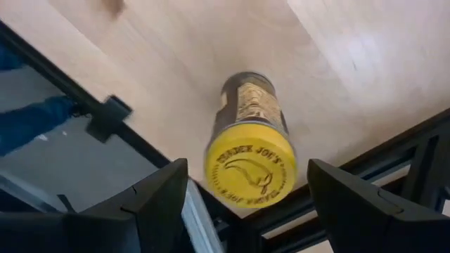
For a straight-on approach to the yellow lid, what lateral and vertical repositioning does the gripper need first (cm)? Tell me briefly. 0.2 cm to the right and 0.4 cm down to line up with the yellow lid.
